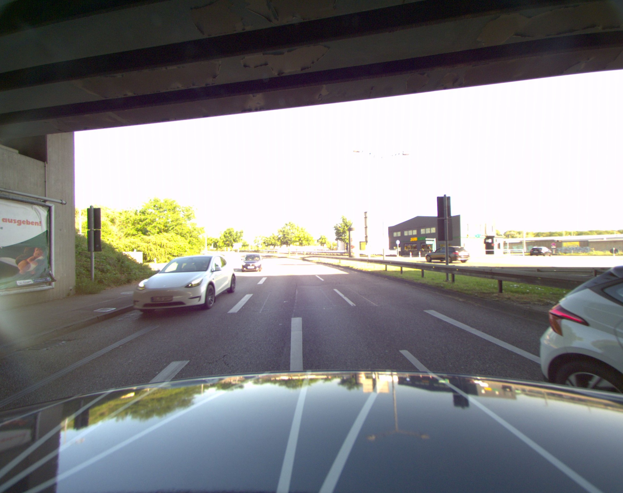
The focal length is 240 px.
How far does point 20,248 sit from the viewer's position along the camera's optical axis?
670 centimetres

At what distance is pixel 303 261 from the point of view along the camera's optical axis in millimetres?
37138

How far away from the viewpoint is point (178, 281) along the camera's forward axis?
6721 mm

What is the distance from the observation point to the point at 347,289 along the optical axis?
992 centimetres

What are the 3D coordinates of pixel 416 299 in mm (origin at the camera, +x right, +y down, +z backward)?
(3469, 1745, -7705)

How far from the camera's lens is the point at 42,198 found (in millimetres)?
7439

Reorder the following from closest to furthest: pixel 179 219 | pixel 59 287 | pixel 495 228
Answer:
pixel 59 287 < pixel 495 228 < pixel 179 219

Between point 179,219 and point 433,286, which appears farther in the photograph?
point 179,219

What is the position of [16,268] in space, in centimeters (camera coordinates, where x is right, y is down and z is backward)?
(-835, 64, -662)

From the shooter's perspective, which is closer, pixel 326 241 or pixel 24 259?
pixel 24 259

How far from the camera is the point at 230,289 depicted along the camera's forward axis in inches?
370

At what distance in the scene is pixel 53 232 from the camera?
776 centimetres

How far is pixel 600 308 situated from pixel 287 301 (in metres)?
7.06

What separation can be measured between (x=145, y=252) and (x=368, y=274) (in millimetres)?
42003

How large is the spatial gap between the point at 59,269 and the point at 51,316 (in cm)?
241

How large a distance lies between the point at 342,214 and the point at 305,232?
35.8ft

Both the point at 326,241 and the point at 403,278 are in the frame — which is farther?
the point at 326,241

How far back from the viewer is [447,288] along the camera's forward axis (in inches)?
327

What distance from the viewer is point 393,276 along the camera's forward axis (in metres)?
12.5

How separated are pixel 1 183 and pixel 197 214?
55251 millimetres

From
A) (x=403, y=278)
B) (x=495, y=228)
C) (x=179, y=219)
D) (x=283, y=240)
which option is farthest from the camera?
(x=283, y=240)

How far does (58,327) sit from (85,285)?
4.44m

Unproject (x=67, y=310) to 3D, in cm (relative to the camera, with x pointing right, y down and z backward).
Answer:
(-725, 191, -690)
